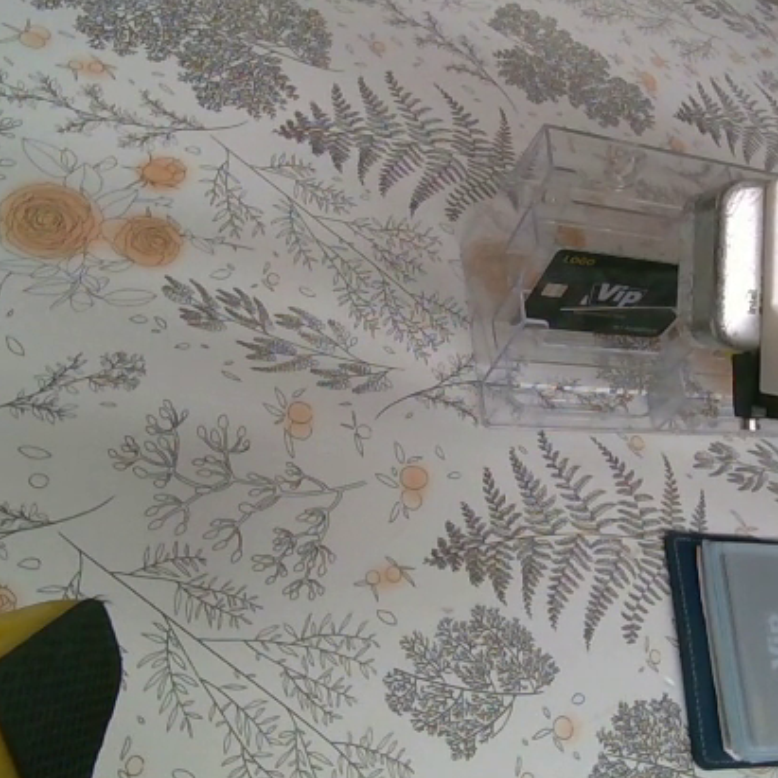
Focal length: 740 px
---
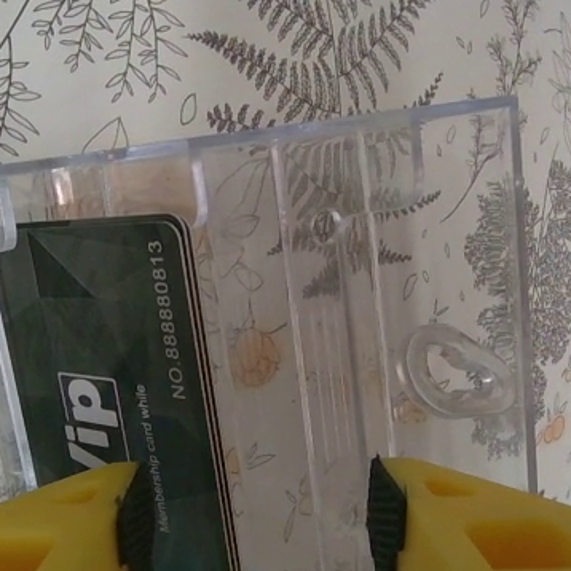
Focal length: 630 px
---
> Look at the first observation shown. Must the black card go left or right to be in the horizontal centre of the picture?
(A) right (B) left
B
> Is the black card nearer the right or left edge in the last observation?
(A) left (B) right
A
